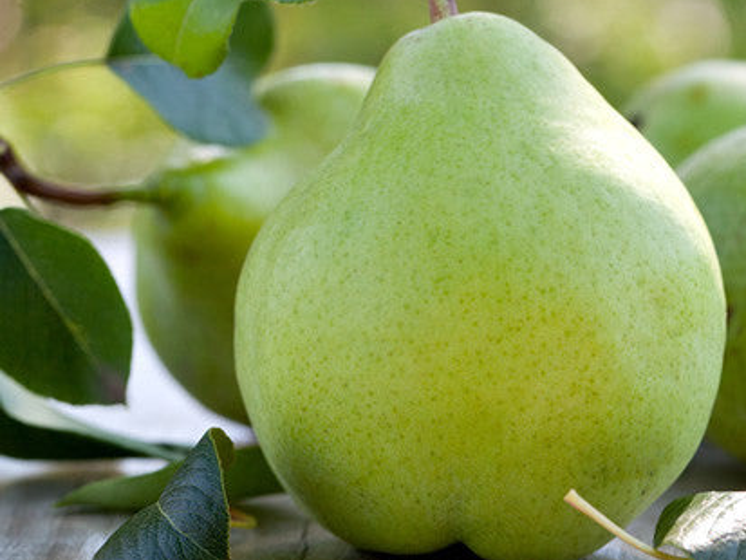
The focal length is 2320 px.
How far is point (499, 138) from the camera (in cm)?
37.5
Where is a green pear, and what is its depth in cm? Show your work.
Position in the image: (481, 311)
Opposite edges: (448, 544), (519, 24)
Apparent span = sqrt((519 - 448)^2 + (544 - 24)^2) = 525 px
True span ≈ 8.3 cm
Distance from the camera = focal length * true span / apparent span = 2320 * 8.3 / 525 = 36.7 cm
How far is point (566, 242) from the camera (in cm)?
36.2
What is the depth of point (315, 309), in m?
0.368
